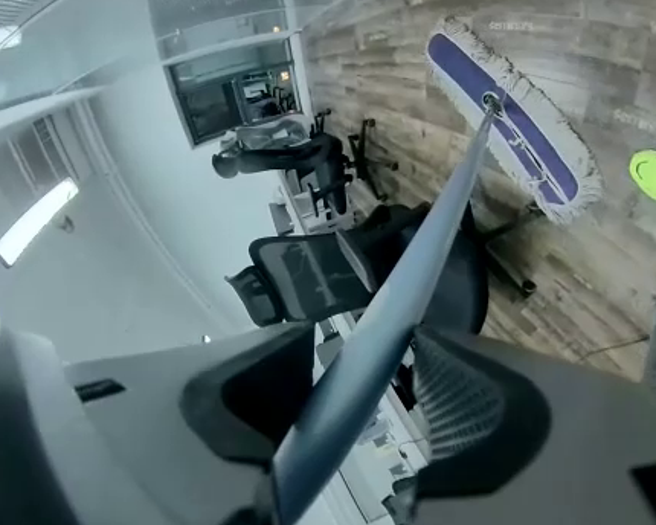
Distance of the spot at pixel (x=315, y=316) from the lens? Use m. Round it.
1.2
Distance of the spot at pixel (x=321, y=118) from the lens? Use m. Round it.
2.7
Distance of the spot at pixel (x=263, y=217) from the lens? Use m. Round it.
4.1
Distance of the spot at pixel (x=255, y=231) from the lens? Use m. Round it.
4.2
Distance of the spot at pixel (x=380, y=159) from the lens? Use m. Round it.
1.8
